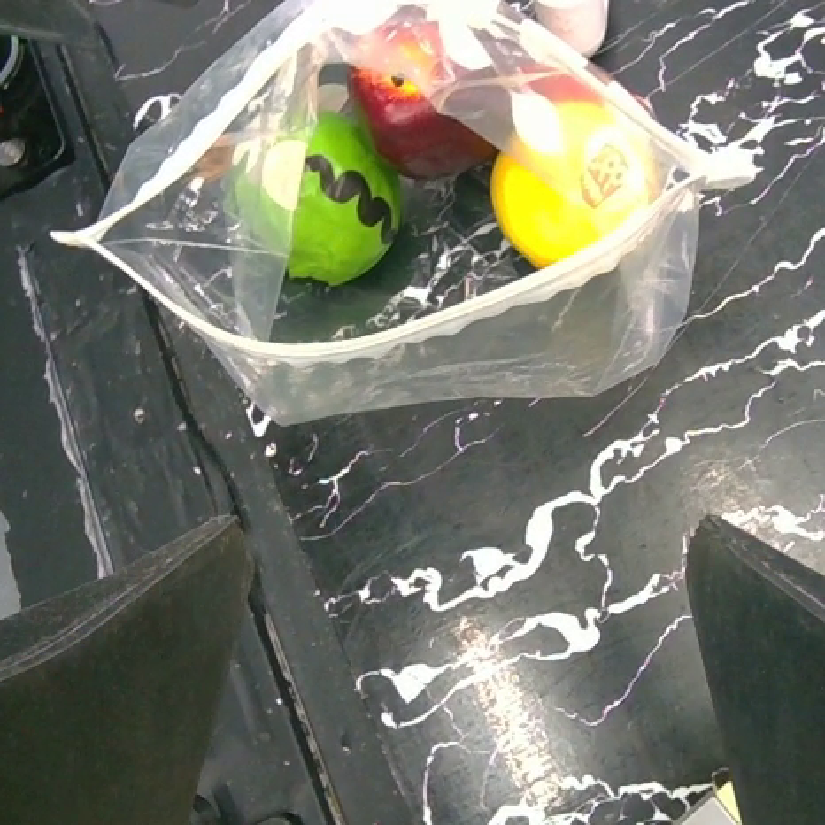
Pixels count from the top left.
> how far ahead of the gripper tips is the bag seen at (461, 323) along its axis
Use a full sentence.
Depth-wise, along the approach, the bag seen at (461, 323) lies in front of the fingers by 0.091 m.
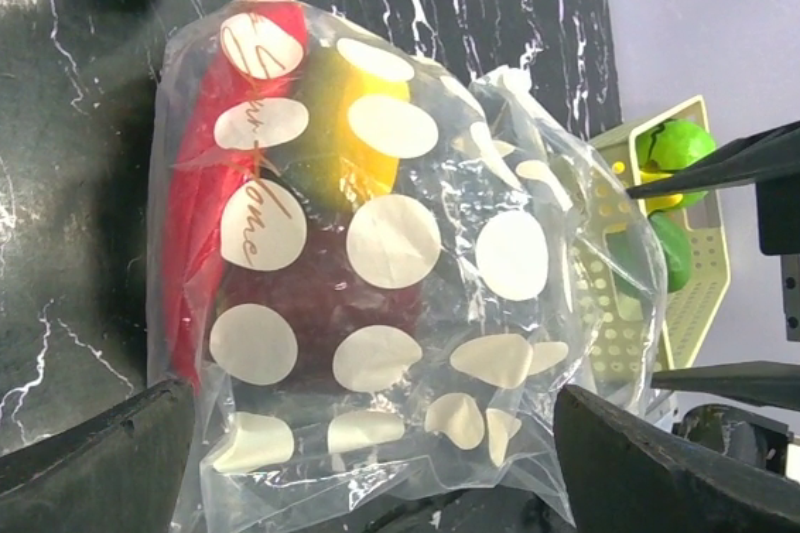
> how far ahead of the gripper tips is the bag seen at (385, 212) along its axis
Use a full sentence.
Depth-wise, along the approach, the bag seen at (385, 212) lies in front of the fingers by 0.066 m.
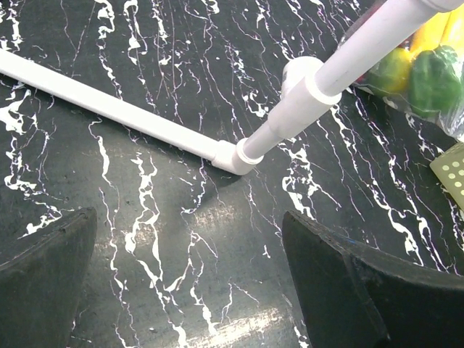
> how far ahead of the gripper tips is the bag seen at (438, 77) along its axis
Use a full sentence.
Depth-wise, along the approach, the bag seen at (438, 77) lies in front of the fingers by 0.282 m.
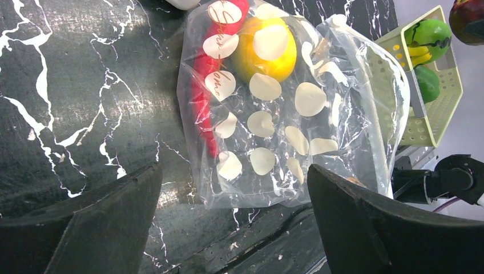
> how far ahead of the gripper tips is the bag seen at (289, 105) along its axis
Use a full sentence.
Depth-wise, along the approach, the bag seen at (289, 105) lies in front of the fingers by 0.080 m.
